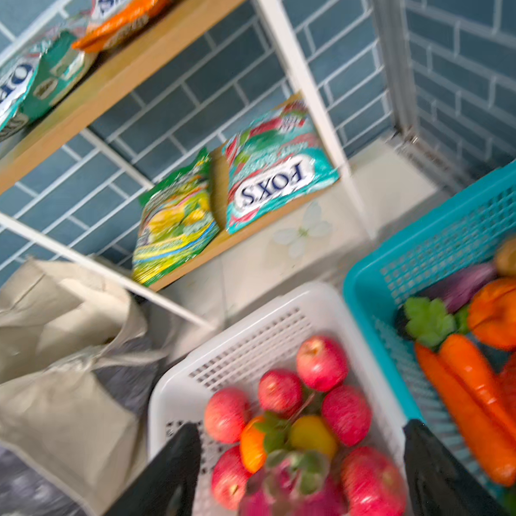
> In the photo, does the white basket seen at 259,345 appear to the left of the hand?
Yes
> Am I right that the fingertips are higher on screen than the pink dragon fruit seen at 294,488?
Yes
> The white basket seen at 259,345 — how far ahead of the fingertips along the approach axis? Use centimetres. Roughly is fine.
23 cm
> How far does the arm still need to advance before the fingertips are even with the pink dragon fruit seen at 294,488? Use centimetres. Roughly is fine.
8 cm
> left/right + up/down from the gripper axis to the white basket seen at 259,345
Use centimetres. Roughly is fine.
Left by 4 cm and down by 16 cm
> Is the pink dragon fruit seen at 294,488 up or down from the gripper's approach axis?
Down
